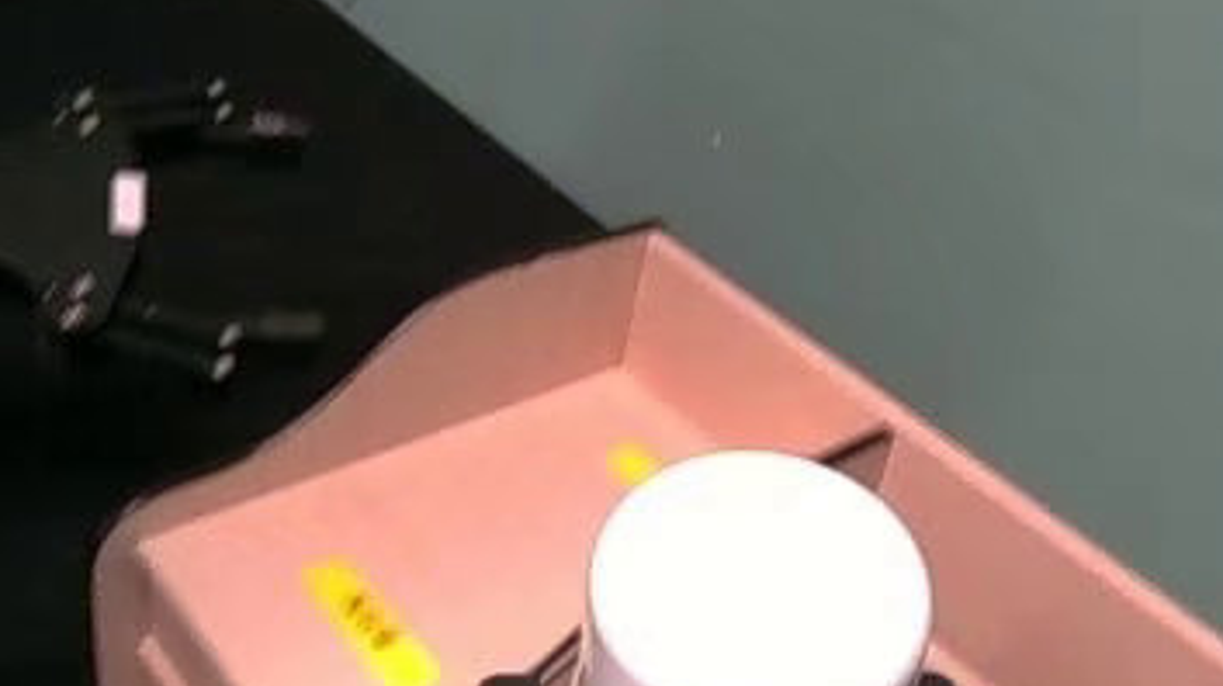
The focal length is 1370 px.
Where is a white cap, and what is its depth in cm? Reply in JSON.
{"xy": [757, 601], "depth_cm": 13.2}
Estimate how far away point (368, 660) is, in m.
0.344
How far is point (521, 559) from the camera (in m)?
0.384
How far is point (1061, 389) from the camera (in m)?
0.535
